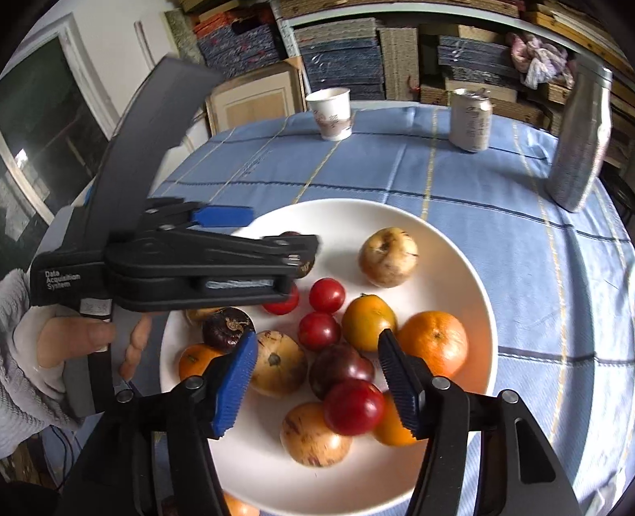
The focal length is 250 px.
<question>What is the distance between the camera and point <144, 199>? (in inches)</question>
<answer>~3.0 in</answer>
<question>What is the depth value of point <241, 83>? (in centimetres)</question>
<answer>~108.7 cm</answer>
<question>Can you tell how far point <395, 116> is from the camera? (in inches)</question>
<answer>~16.0 in</answer>
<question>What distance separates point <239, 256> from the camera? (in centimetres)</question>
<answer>~10.3 cm</answer>
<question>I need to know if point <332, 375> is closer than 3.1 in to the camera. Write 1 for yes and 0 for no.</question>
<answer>0</answer>
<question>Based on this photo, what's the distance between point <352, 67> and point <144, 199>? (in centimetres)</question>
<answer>~127.9 cm</answer>
